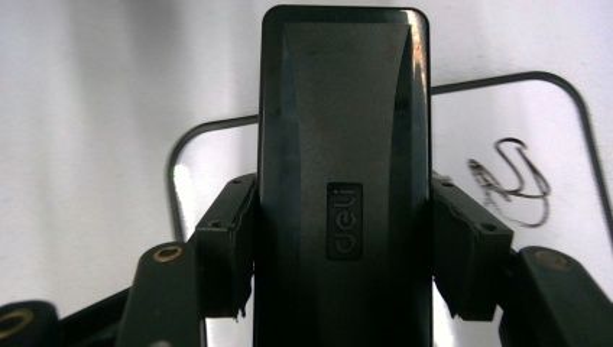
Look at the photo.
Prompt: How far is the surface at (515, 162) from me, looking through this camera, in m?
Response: approx. 0.122 m

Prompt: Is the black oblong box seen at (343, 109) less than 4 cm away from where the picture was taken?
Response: no

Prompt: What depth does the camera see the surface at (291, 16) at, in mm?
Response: approx. 81 mm

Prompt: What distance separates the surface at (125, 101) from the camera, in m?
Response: approx. 0.120 m

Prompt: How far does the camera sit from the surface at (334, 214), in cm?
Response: approx. 7.8 cm

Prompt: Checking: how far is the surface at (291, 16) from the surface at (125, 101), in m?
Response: approx. 0.078 m

